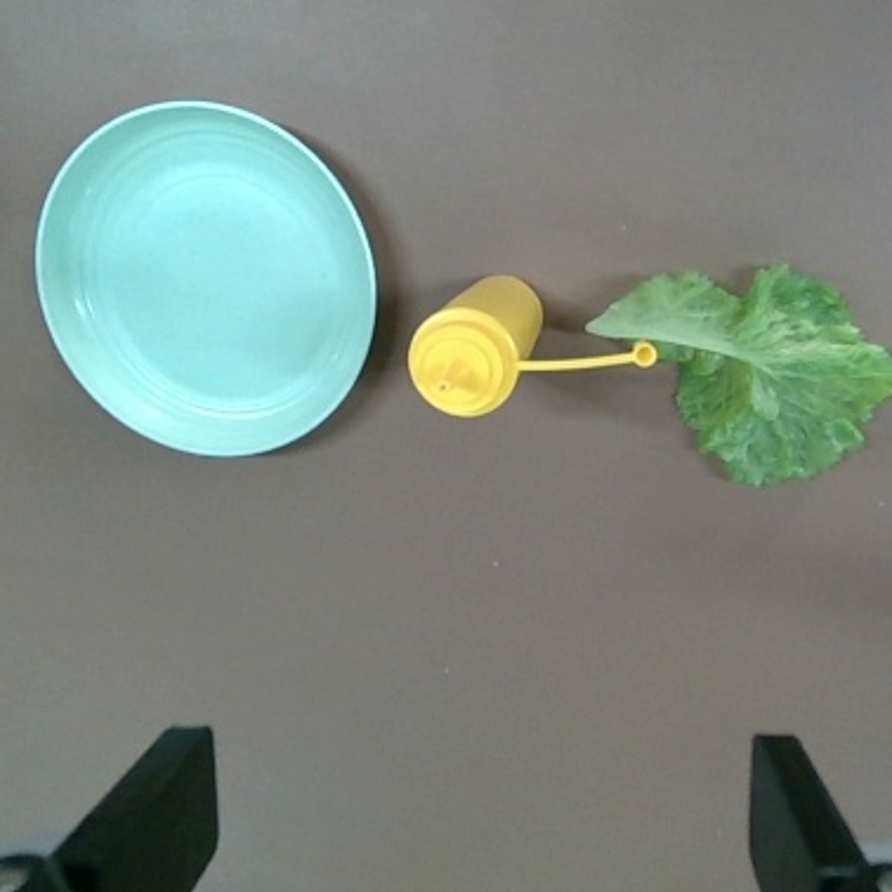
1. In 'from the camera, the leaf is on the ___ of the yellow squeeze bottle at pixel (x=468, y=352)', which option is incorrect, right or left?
left
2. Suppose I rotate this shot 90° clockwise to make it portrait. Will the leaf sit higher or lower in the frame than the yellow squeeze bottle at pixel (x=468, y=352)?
lower
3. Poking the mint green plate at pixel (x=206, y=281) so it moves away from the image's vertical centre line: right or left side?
right
